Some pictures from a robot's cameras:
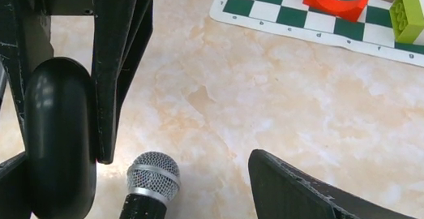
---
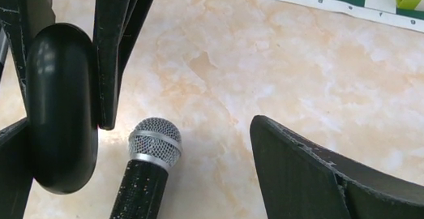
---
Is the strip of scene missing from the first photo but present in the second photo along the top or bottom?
Bottom.
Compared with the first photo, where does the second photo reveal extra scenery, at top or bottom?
Bottom.
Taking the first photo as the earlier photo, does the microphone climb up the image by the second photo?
Yes.
